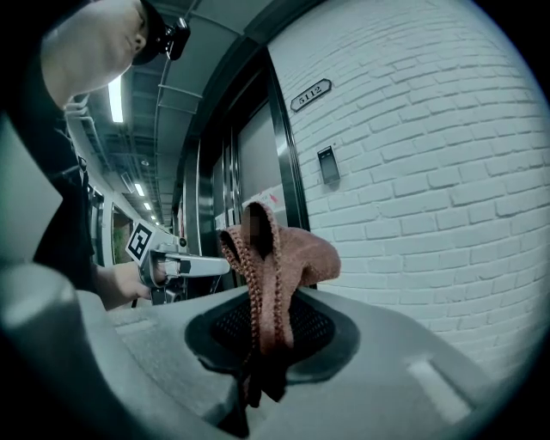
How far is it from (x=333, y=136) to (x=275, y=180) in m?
0.57

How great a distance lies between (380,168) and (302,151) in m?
0.37

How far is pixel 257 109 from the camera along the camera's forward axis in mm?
1172

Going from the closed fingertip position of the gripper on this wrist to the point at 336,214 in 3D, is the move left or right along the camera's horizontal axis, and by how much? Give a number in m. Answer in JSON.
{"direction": "right", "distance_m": 0.255}

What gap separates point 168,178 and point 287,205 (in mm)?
4132

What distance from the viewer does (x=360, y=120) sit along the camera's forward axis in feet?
1.30

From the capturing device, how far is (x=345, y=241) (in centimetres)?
47.5

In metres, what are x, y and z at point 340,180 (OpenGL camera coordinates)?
(0.263, 0.156, -0.484)

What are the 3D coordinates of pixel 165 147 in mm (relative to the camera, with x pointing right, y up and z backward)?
(-2203, 1436, -1926)

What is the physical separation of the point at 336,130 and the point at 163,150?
10.370ft

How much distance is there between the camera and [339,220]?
0.49m

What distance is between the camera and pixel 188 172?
215.2 cm

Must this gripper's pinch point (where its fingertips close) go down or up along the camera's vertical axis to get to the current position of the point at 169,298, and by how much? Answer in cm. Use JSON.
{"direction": "down", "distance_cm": 7.9}

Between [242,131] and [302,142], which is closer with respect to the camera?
[302,142]

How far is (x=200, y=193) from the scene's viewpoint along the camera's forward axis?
2.09 metres

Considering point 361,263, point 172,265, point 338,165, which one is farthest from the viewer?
point 338,165

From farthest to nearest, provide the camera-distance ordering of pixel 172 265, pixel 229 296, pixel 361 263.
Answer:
1. pixel 361 263
2. pixel 172 265
3. pixel 229 296

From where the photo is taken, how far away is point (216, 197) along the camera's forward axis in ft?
6.37

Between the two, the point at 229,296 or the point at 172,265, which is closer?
the point at 229,296

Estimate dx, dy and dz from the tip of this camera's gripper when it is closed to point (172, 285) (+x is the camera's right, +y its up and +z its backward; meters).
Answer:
(-0.173, -0.063, -0.069)

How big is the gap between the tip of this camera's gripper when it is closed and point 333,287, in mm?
533

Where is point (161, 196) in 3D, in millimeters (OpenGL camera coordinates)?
(-4356, 871, -3950)

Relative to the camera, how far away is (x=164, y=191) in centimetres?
368.9

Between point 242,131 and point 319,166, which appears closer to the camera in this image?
point 319,166

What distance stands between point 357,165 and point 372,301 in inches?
20.85

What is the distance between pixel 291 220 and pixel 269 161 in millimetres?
666

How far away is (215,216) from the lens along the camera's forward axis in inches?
78.40
